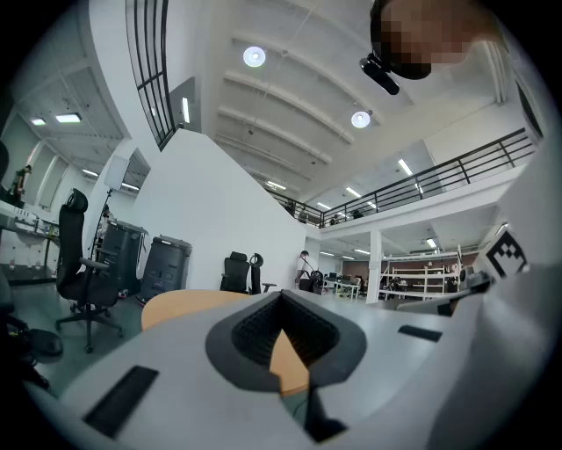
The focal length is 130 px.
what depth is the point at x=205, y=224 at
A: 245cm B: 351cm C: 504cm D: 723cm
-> A
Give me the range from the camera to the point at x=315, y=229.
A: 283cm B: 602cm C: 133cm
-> B
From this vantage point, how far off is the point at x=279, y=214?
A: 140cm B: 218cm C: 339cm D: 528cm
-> C
